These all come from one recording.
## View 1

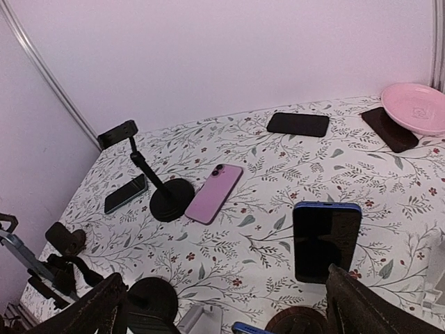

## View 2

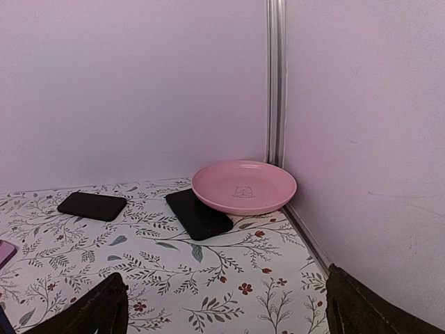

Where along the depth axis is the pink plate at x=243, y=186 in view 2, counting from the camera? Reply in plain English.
About 46.6 centimetres from the camera.
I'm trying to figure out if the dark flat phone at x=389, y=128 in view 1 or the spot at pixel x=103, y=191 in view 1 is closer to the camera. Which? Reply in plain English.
The dark flat phone at x=389, y=128 in view 1 is in front.
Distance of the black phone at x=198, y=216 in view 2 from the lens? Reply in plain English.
That's 38.6 centimetres.
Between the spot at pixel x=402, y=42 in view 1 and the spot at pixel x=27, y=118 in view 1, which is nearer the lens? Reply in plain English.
The spot at pixel x=402, y=42 in view 1 is closer to the camera.
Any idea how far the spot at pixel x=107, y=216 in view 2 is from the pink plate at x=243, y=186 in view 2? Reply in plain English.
Roughly 26.5 centimetres in a straight line.
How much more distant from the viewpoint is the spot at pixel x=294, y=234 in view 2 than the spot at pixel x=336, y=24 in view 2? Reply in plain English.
8.8 centimetres.
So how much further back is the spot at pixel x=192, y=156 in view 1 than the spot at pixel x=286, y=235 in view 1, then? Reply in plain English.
It's 24.6 centimetres farther away.
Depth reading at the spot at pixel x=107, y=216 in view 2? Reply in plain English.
Estimated at 38.3 centimetres.
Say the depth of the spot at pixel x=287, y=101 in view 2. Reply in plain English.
45.8 centimetres from the camera.
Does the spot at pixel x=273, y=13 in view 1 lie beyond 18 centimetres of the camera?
Yes.
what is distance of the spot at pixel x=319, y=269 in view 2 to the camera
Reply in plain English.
27.4 centimetres from the camera.
